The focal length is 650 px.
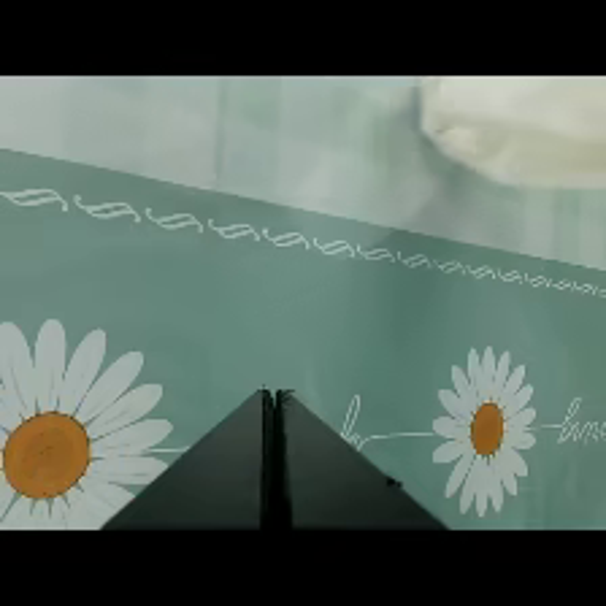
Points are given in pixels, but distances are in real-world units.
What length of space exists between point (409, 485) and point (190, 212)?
22.8 centimetres

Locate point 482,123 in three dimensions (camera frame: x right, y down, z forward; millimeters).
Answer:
(144, -137, 468)

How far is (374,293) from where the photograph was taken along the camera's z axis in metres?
0.405

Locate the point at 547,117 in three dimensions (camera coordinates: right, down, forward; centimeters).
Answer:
(21.1, -15.6, 51.6)

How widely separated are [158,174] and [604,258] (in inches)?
16.70

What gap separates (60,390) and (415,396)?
231 millimetres

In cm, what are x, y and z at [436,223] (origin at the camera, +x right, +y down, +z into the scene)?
(10.5, -6.1, 44.0)

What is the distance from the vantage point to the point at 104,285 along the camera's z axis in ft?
0.992

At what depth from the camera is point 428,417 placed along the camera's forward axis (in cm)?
43.3

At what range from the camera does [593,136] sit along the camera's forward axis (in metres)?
0.556

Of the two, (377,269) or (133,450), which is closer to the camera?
(133,450)

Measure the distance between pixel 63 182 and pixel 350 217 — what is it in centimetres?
17.2

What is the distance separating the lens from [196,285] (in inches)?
13.03

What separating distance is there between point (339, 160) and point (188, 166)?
0.103m

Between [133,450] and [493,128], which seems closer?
[133,450]

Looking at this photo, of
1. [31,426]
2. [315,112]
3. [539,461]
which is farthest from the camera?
[539,461]

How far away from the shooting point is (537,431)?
505 mm

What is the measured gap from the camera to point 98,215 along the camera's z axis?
301 mm

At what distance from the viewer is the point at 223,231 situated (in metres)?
0.341

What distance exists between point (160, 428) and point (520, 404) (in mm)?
299

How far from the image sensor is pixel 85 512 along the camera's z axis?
0.295 m

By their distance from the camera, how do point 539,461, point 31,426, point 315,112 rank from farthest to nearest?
point 539,461 > point 315,112 > point 31,426

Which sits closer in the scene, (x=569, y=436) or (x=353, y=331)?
(x=353, y=331)
